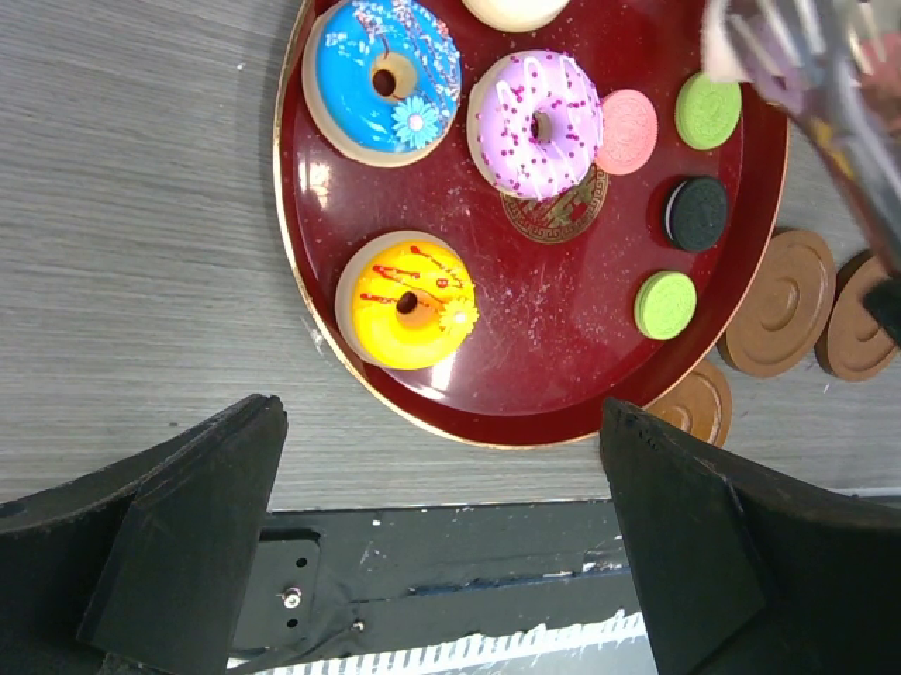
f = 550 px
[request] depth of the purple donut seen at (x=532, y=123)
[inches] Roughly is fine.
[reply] Depth: 11in.
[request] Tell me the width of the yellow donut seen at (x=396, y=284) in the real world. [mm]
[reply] Best guess: 66mm.
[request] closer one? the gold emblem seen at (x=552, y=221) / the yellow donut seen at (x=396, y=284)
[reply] Going with the yellow donut.
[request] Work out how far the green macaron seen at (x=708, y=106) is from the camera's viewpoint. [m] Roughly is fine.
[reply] 0.32m.
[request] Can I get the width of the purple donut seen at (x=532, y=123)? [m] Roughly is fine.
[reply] 0.07m wide.
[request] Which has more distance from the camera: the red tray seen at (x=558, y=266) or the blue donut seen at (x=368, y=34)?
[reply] Farther: the red tray
